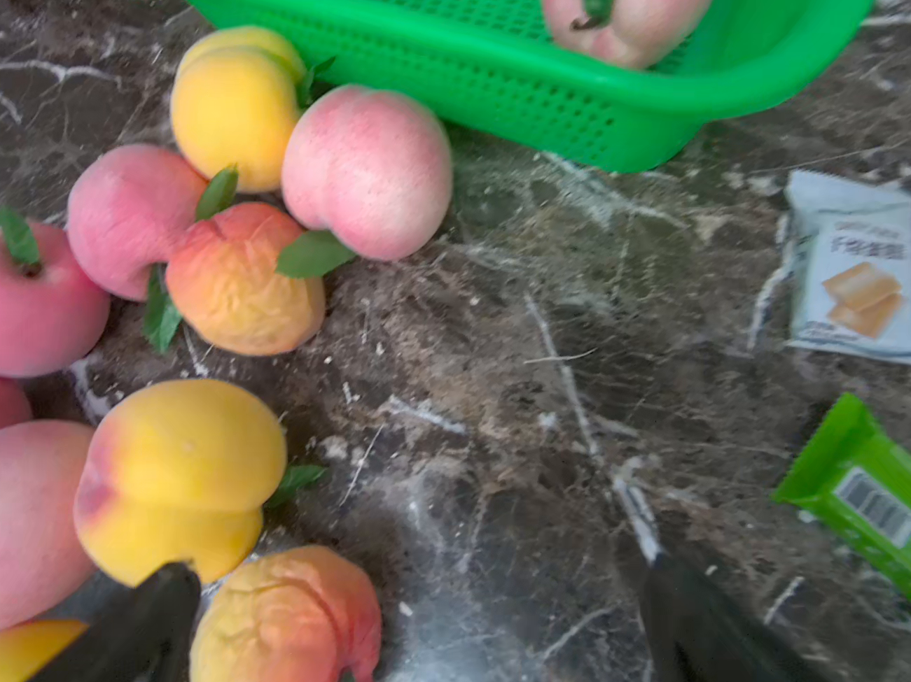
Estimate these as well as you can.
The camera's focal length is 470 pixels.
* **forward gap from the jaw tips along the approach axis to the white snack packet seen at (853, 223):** 0.149 meters.
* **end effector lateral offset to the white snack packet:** Right by 0.195 meters.
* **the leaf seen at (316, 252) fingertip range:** 0.156 meters.
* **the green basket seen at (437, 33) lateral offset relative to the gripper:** Right by 0.004 meters.
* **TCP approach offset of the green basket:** 0.146 meters.
